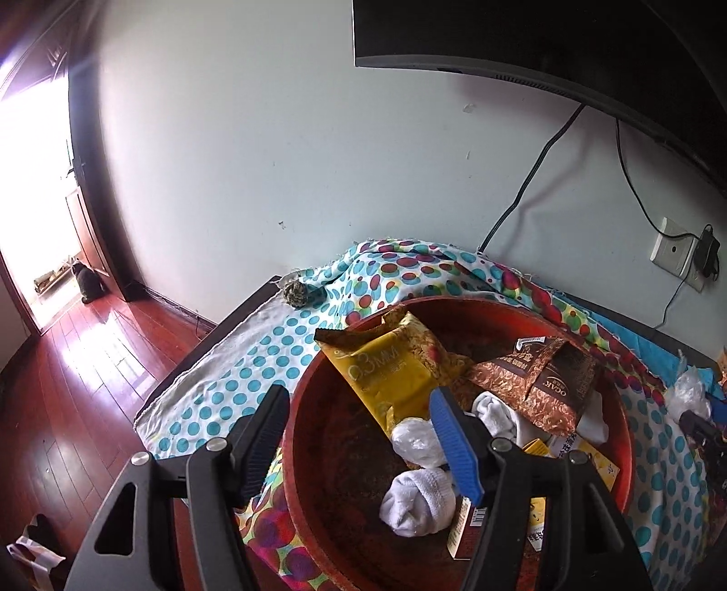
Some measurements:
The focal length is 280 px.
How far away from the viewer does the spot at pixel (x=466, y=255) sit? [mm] 377 millimetres
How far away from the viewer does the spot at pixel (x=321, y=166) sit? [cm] 45.9 centimetres
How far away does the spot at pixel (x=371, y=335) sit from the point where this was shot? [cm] 24.5 centimetres
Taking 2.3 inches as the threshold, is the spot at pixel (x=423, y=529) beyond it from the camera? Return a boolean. true
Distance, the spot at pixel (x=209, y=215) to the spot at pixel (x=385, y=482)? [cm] 78.0 centimetres
